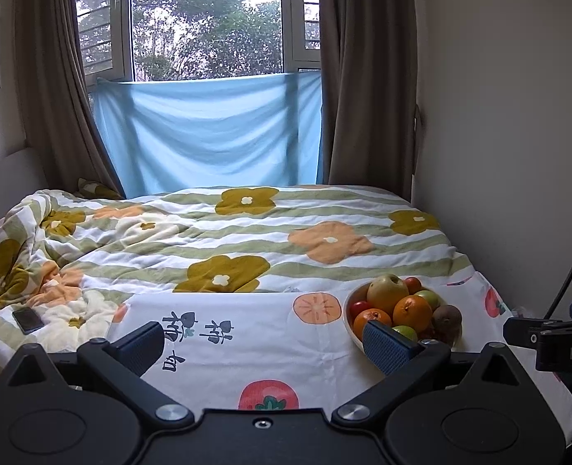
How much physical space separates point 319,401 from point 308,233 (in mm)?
795

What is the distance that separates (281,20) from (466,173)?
1230 millimetres

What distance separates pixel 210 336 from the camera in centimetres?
45.1

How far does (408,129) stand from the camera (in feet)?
4.890

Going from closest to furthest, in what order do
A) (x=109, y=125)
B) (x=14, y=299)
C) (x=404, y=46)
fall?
(x=14, y=299), (x=404, y=46), (x=109, y=125)

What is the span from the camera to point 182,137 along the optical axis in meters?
1.618

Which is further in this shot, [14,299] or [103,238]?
[103,238]

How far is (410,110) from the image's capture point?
1.441 meters

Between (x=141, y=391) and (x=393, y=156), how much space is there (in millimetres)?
1739

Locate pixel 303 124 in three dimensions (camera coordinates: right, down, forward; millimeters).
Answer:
(106, -616, 1682)

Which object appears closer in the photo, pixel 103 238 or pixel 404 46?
pixel 103 238

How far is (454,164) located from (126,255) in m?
1.410

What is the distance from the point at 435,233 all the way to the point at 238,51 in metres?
1.339

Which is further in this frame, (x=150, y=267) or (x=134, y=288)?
(x=150, y=267)

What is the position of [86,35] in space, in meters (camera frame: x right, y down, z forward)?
(-1.115, -1.185, 1.236)

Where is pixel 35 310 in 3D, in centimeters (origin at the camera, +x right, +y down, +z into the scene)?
(-78.2, 23.2, 70.7)

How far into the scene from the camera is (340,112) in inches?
58.39

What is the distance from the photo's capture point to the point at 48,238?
3.137ft

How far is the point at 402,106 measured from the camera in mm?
1478

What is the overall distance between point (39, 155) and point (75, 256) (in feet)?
2.997

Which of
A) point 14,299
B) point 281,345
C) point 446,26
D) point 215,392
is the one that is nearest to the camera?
point 215,392

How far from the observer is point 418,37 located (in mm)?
1270

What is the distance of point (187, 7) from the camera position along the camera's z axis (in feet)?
4.297
